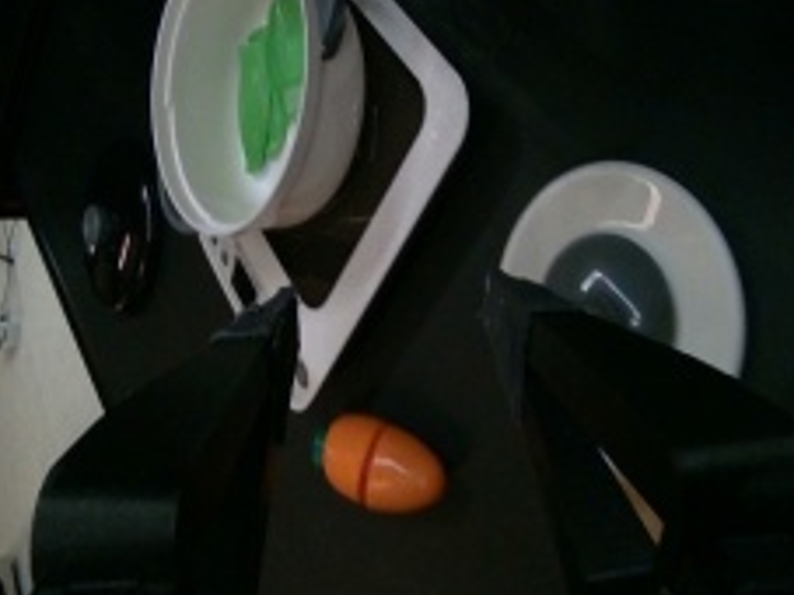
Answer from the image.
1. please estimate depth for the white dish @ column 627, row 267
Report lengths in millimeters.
Approx. 230 millimeters.
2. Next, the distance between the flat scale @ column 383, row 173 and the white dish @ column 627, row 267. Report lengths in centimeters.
Approx. 11.7 centimeters.
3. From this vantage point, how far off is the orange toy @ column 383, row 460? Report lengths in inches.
Approx. 10.8 inches.
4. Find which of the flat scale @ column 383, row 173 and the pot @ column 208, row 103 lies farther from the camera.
The pot.
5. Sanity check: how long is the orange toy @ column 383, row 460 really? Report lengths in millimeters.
Approx. 67 millimeters.
